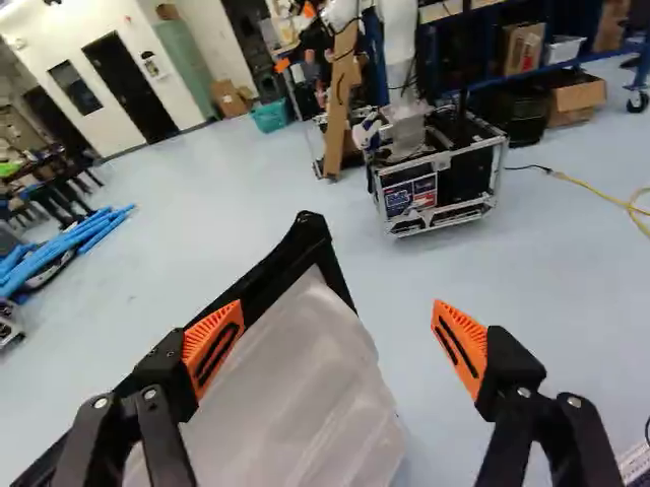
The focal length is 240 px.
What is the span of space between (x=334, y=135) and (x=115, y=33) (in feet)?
18.710

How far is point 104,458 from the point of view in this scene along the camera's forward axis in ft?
0.279

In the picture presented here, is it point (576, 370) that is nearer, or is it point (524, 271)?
point (576, 370)

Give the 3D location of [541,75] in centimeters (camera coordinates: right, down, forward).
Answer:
(159.9, -139.6, 181.3)

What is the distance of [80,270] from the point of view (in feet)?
6.868

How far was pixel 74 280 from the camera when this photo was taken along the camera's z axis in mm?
1993

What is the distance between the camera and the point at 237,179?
8.819 feet

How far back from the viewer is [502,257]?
112.4 centimetres

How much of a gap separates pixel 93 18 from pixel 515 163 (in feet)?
23.224

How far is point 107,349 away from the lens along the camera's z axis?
1.313m

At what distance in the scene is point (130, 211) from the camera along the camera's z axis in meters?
2.841

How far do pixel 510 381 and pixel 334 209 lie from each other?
1696 mm

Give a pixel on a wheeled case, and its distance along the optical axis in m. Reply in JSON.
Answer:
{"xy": [437, 183], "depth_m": 1.117}

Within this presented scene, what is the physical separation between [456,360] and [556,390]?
0.929 metres

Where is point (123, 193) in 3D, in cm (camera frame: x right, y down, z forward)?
(-307.7, -89.9, 344.9)

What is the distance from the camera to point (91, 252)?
232.1 centimetres

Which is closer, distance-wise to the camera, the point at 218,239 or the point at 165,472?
the point at 165,472

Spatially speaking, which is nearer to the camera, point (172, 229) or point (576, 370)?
point (576, 370)
